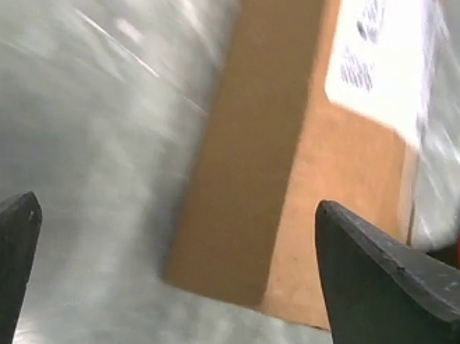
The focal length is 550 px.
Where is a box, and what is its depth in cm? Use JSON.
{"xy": [319, 107], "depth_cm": 20.6}
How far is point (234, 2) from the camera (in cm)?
28.4
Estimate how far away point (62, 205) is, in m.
0.23
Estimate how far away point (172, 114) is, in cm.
25.9
